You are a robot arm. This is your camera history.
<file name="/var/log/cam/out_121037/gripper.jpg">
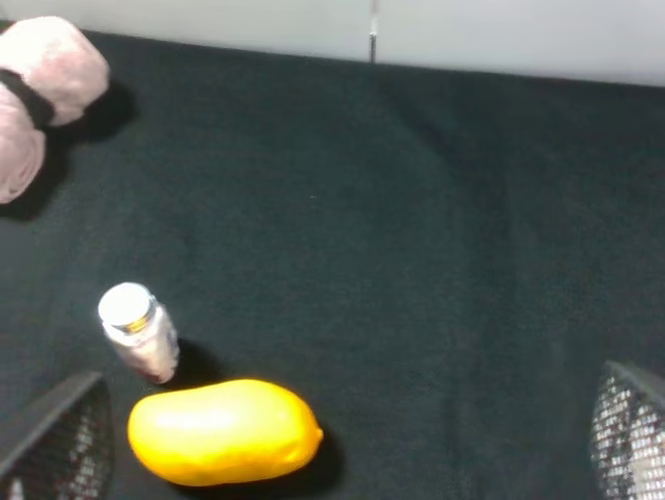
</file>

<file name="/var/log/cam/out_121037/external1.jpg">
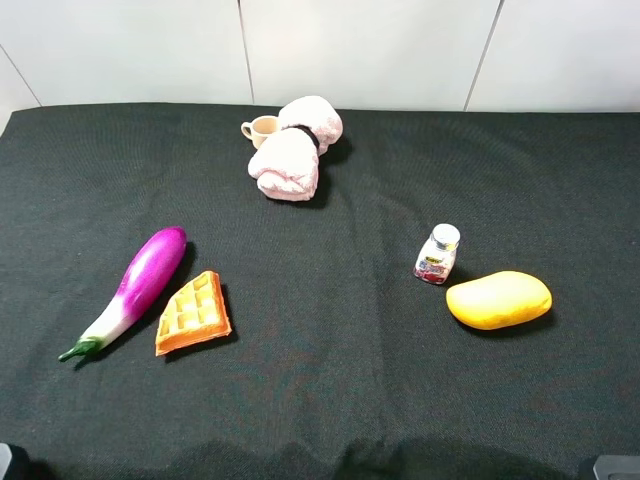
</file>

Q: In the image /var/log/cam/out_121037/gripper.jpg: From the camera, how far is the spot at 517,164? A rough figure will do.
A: About 58 cm from the camera.
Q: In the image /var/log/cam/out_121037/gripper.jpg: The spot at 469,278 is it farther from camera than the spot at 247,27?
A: nope
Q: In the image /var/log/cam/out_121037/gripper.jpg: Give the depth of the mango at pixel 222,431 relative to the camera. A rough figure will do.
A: 38 cm.
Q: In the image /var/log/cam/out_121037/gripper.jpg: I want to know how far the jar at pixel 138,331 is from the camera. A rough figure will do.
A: 40 cm or so.
